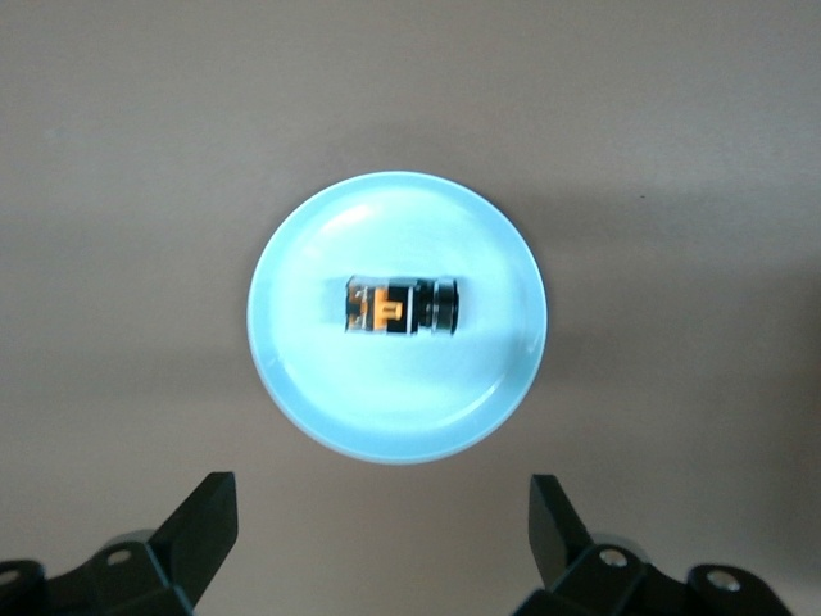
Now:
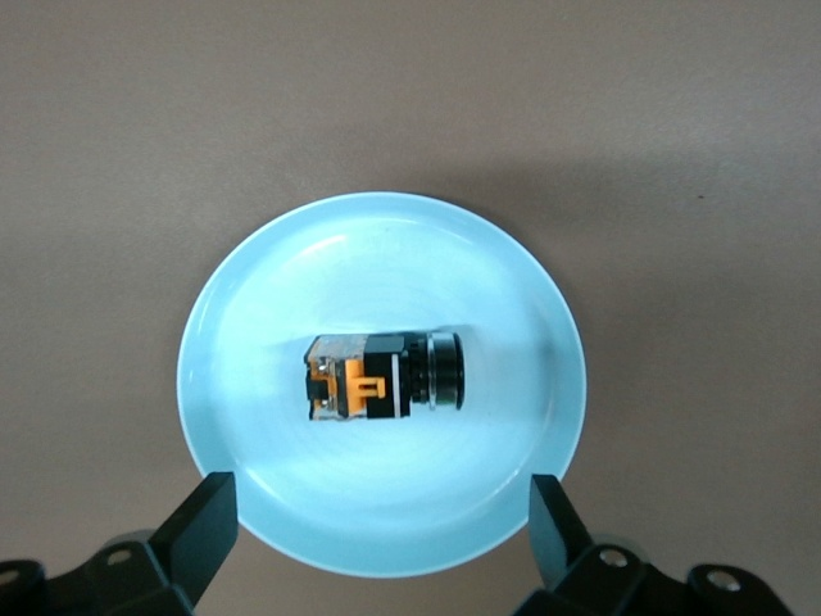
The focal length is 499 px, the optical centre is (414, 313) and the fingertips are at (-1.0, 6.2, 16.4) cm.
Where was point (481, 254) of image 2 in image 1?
[480, 225]
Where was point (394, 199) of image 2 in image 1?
[419, 178]
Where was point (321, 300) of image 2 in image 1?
[359, 249]
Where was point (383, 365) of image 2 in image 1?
[402, 294]
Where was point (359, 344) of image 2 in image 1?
[385, 280]
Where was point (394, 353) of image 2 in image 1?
[410, 286]
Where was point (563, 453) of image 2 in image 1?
[525, 378]
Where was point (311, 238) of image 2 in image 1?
[356, 202]
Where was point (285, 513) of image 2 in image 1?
[317, 406]
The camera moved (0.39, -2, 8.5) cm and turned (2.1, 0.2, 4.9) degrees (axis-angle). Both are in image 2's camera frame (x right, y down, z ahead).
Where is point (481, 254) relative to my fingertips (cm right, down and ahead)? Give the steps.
Same point in image 1: (480, 225)
Lens distortion: small, but the point shifts too little to triangulate reliably
Depth by eye ~ 22.1 cm
Right of the camera = (x - centre x) * depth / focal length = (481 - 414) * 22.1 / 499 = 3.0 cm
Down from the camera = (y - centre y) * depth / focal length = (254 - 313) * 22.1 / 499 = -2.6 cm
From the fingertips = (right, down, depth) - fingertips = (3.0, -2.6, 22.1) - (-1.0, 6.2, 16.4) = (4.0, -8.8, 5.7) cm
Between the fingers? no
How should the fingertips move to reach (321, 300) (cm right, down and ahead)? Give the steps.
Same point in image 1: (359, 249)
Lens distortion: small
With the camera's turn undone = (359, 249) rotated by (-2.1, -0.2, -4.9) degrees = (353, 272)
Disparity in x = 353 - 321 = 32 px
Pixels from centre = 353 - 414 = -61 px
Depth = (focal length * move right - pixels from centre * move ahead) / disparity = (499 * 0.39 - (-61) * 8.5) / 32 = (194.61 - (-518.5)) / 32 = 713.11 / 32 = 22.3 cm
Right of the camera = (x - centre x) * depth / focal length = (321 - 414) * 22.3 / 499 = -4.2 cm
Down from the camera = (y - centre y) * depth / focal length = (300 - 313) * 22.3 / 499 = -0.6 cm
From the fingertips = (right, down, depth) - fingertips = (-4.2, -0.6, 22.3) - (-1.0, 6.2, 16.4) = (-3.2, -6.8, 5.9) cm
Between the fingers? no
